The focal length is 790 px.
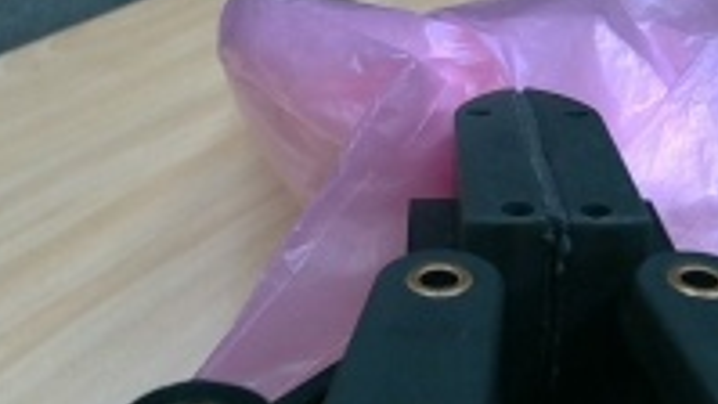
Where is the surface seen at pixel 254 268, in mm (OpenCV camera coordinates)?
(-43, 28, 342)

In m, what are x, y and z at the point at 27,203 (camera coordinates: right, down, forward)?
(-0.145, 0.000, 0.369)

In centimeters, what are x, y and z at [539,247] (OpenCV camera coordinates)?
(1.9, 0.5, 8.2)

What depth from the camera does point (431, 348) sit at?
0.220 feet

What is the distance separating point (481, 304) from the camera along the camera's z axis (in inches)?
2.84

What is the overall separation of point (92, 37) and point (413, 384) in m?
0.447

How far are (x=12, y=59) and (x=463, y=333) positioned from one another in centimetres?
43.9

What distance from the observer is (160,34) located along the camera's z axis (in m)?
0.472

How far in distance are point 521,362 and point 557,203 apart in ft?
0.059

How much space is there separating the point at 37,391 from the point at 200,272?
0.073 metres

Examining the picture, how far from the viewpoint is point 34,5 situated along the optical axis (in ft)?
5.554

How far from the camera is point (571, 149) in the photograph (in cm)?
9.6

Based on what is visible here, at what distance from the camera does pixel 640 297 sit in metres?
0.074

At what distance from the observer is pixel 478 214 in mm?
84

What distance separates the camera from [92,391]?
30.1 centimetres

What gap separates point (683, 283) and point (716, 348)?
0.013 metres

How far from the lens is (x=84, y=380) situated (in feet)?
0.997
